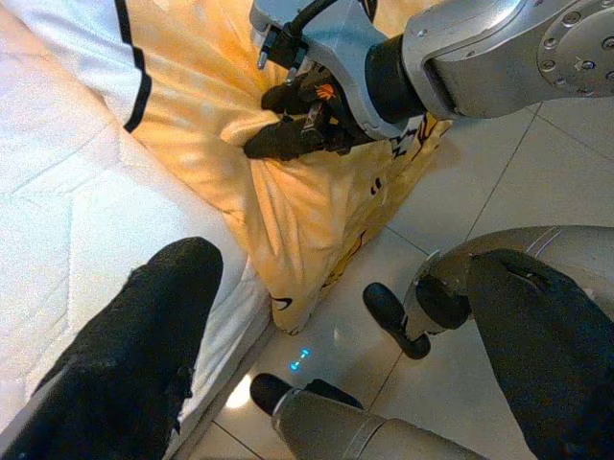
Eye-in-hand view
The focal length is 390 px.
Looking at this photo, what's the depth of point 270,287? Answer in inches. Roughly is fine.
13in

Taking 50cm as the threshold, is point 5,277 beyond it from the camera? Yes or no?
No

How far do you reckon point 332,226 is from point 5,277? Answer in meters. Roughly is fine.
0.23m

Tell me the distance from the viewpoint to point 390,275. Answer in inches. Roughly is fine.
34in

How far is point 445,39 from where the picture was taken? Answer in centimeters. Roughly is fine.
19cm

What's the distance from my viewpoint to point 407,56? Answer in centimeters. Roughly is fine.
20cm

